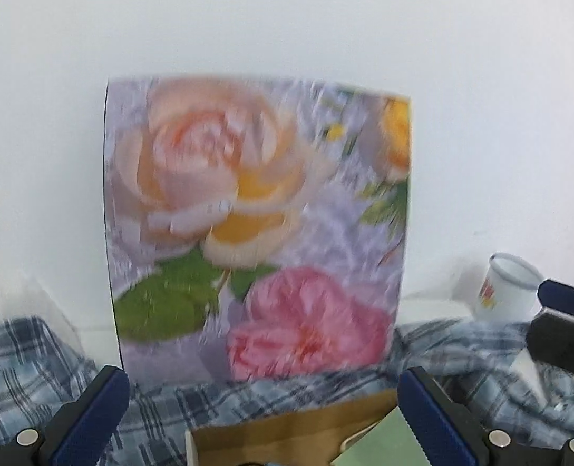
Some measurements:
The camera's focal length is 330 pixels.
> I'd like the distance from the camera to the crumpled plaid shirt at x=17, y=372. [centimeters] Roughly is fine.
20 cm
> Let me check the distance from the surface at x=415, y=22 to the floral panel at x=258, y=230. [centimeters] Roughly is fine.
33 cm
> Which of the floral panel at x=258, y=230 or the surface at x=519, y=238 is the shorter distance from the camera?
The floral panel at x=258, y=230
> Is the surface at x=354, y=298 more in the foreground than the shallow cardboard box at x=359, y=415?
Nope
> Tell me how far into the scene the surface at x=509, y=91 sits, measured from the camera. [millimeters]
404 mm
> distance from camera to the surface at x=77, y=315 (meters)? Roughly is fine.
0.34 m
